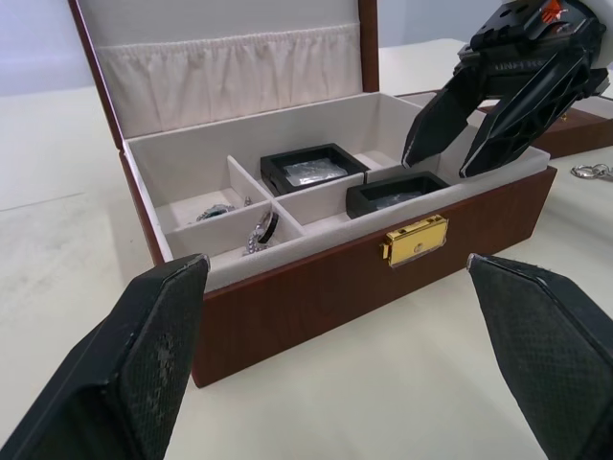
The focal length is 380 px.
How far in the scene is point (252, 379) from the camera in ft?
0.553

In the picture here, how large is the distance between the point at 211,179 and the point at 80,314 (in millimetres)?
132

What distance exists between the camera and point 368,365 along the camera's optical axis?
6.84 inches

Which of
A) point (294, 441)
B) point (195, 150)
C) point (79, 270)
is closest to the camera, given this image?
point (294, 441)

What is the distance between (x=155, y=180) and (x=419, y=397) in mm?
219

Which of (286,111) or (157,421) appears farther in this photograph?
(286,111)

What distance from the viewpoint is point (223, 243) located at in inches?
8.98

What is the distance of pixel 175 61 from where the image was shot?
10.71 inches

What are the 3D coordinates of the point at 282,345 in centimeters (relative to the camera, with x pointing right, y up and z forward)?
(-1.2, -5.4, 17.5)

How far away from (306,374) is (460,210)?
111 millimetres

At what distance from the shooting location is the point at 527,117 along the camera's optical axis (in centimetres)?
17.2

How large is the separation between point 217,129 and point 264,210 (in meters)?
0.084

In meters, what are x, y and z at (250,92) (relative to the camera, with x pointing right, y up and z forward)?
(-0.047, 0.112, 0.305)

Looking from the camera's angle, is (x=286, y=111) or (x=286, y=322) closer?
(x=286, y=322)

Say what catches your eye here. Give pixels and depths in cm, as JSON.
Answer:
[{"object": "gold clasp", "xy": [414, 241], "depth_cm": 17.8}]

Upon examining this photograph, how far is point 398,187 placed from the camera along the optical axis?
0.270 meters

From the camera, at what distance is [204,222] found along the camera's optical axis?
216 millimetres

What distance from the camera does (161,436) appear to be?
2.67 inches
